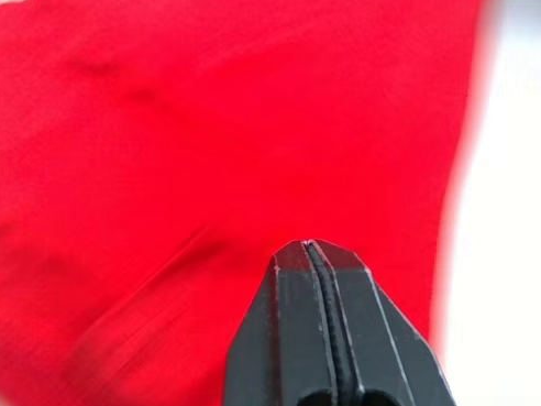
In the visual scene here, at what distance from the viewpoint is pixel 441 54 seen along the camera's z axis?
22.3 cm

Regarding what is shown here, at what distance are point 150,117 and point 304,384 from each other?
0.513ft

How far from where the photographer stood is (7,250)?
14.3cm

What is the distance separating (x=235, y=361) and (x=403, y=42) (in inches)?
8.15

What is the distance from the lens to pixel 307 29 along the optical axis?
219mm

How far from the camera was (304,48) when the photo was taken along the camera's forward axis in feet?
0.698

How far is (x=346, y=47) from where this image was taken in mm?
217

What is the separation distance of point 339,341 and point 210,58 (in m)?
0.169

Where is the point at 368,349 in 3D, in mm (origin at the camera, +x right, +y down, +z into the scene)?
(14, 21, 61)

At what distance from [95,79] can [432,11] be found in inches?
7.11

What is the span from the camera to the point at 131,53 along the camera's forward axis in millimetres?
202

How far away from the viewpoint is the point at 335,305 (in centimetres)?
6.7

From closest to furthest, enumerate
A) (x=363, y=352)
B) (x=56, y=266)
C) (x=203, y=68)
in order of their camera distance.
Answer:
(x=363, y=352) → (x=56, y=266) → (x=203, y=68)

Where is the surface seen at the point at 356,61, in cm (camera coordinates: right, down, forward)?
(4.2, -6.9, 21.3)

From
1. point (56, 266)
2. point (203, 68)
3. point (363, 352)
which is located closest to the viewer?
point (363, 352)

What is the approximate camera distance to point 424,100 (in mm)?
204

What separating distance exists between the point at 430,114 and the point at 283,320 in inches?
6.49

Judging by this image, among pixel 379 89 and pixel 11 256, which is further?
pixel 379 89

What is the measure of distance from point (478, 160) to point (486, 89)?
4.9 cm

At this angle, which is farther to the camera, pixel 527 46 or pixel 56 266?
pixel 527 46

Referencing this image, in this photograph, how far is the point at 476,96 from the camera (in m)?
0.216

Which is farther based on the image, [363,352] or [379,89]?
[379,89]

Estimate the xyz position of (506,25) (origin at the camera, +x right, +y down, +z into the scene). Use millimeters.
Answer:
(138, -103, 257)
